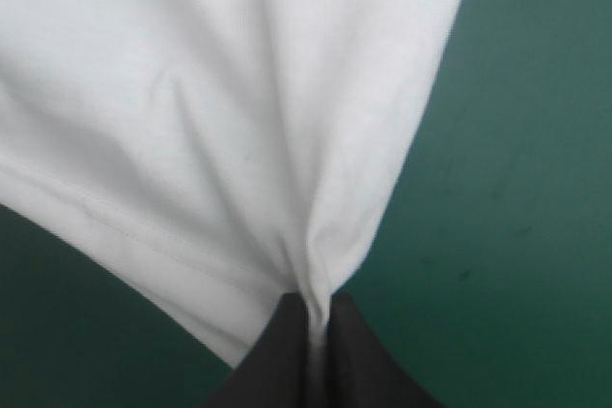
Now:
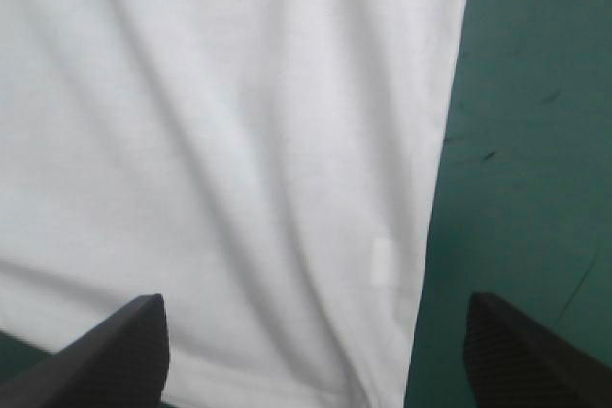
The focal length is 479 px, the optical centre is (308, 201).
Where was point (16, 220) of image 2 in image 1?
out of view
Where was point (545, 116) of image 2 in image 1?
[508, 247]
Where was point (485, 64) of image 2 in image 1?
[459, 200]
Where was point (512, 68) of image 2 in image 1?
[483, 205]
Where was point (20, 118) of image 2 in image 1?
out of view
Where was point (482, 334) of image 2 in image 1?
on the gripper
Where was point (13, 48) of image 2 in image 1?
out of view
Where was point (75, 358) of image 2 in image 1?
on the gripper
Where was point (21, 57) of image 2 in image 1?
out of view
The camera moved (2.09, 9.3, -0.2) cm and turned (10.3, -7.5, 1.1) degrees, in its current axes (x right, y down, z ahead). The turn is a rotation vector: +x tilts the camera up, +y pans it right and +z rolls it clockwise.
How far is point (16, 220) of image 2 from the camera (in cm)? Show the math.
In image 1: out of view, so can't triangulate
Depth by eye ~ 23.6 cm
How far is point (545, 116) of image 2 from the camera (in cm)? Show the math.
In image 1: (508, 247)
Lens distortion: small
Corrected for the turn = (508, 247) rotated by (-10.3, 7.5, -1.1) degrees = (597, 338)
Parallax in y = 338 - 116 = 222 px
Pixels from centre = 338 - 201 = 137 px
Depth = (focal length * move down - pixels from centre * move ahead) / parallax = (479 * 9.3 - 137 * (-0.2)) / 222 = (4454.7 - (-27.4)) / 222 = 4482.1 / 222 = 20.2 cm
